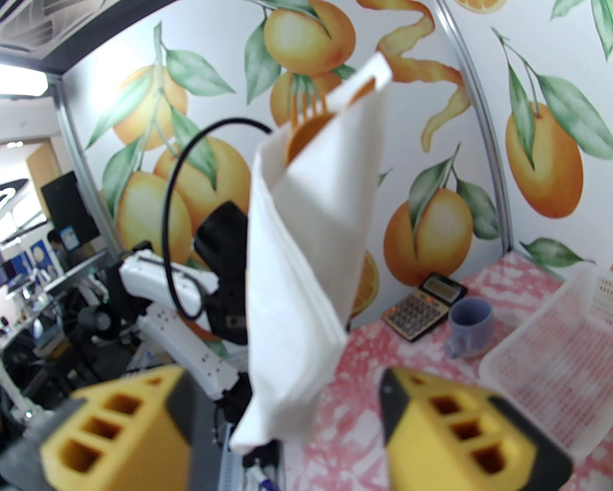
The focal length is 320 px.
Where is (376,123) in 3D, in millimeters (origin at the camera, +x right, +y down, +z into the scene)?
(34, -41, 114)

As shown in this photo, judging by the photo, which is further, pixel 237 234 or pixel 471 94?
pixel 471 94

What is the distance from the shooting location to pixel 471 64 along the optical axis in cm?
62.4

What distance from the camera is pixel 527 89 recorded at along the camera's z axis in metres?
0.477

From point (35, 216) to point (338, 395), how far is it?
4.596 metres

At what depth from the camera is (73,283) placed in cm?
87.5

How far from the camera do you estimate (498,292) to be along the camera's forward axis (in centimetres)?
62.3

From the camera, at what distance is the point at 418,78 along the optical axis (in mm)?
667

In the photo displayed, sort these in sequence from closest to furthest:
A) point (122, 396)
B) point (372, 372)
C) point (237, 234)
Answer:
point (122, 396) < point (237, 234) < point (372, 372)

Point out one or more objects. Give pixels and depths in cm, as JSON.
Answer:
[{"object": "dark screen", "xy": [67, 206], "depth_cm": 79.5}]

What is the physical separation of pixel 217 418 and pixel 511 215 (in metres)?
0.929

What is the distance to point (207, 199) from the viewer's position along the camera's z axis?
2.420 feet

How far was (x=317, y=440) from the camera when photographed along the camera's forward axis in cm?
48.2

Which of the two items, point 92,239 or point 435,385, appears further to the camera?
point 92,239

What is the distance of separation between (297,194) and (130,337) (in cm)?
136.8

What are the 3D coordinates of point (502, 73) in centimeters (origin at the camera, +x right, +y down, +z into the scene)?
(49.8, -36.7, 53.3)

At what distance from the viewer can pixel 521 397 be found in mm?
348

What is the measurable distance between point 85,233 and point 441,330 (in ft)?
3.323
